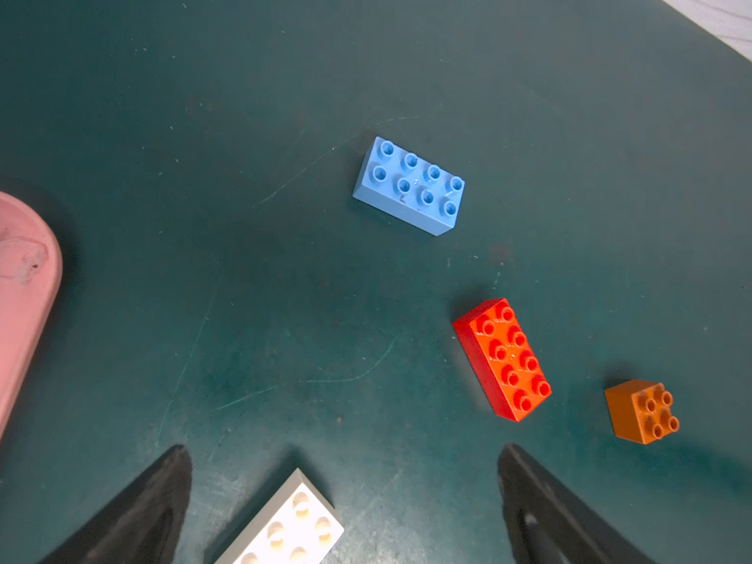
1. Left or right: which way does the orange block @ (639,401) travel to reach the long blue brick @ (405,186) in this shot?
A: left
B: right
A
2. I need the image direction: is the long blue brick @ (405,186) up or down from the orange block @ (639,401) in this shot?
A: down
B: up
B
3. Would a 0.09 m advance along the gripper axis leave the fingertips short of the level of the long blue brick @ (405,186)?
A: No
B: Yes
B
4. Say the robot moves its gripper 0.05 m forward in the direction it's pointing. Would the fingertips end up short of where they'd be level with the orange block @ (639,401)?
A: No
B: Yes
B
